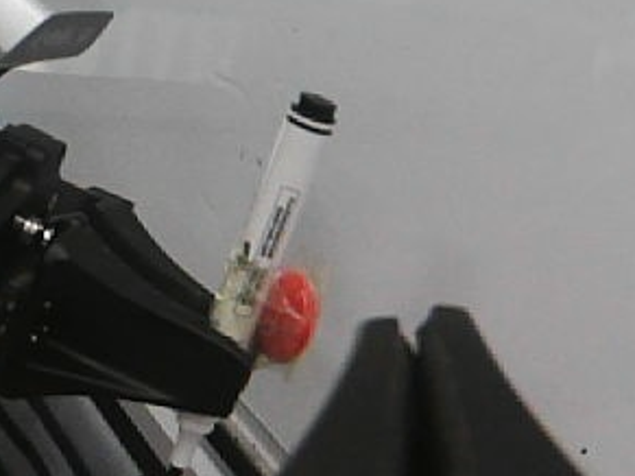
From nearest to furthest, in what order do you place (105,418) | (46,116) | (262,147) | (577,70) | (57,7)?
(57,7)
(577,70)
(262,147)
(105,418)
(46,116)

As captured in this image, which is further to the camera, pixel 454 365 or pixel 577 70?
pixel 577 70

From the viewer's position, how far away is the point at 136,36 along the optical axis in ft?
2.231

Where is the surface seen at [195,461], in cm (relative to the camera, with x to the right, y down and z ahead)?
(-6.5, 12.0, 61.2)

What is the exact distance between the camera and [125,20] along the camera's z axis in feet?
2.282

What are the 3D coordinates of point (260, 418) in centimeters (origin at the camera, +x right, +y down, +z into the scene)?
(-2.8, 8.9, 56.0)

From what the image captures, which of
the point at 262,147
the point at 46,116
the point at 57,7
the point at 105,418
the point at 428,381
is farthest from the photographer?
the point at 46,116

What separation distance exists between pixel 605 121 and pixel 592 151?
0.012 meters

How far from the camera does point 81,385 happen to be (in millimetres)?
343

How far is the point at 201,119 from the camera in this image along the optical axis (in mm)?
608

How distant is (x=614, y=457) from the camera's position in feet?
1.198

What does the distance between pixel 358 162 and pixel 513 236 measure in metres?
0.105

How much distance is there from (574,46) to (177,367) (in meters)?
0.174

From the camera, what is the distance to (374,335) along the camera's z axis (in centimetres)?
10.8

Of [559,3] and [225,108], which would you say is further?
[225,108]

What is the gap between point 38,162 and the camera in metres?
0.344

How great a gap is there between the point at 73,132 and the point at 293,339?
1.523 feet

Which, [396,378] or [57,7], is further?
[57,7]

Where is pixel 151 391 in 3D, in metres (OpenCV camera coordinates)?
(-0.050, 0.046, 0.344)

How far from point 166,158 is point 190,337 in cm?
31.8

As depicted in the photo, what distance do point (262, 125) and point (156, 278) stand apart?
20.8 cm

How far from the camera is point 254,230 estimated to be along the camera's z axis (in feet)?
1.101

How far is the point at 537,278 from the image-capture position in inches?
15.42
